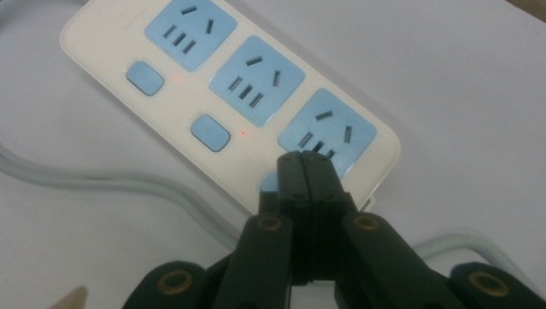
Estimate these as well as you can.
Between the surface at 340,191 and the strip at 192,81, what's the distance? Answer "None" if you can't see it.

9.2 cm

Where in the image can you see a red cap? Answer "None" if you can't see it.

None

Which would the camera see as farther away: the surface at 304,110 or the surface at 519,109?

the surface at 519,109

